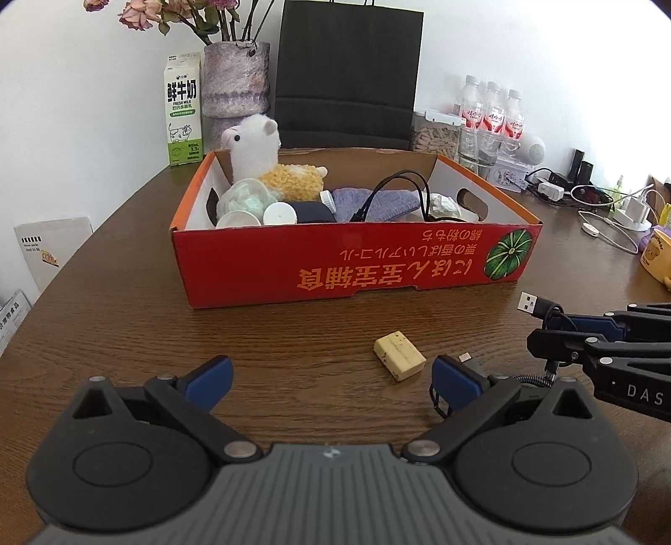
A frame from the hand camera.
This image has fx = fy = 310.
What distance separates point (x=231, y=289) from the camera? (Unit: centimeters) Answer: about 22.4 cm
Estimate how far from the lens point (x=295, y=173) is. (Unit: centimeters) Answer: about 34.5 cm
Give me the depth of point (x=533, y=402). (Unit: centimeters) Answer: about 7.8 cm
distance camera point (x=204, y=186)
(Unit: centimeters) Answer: about 28.1 cm
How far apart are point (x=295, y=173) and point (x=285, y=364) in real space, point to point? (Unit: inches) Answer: about 9.1 in
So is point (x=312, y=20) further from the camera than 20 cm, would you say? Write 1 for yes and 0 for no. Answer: 1
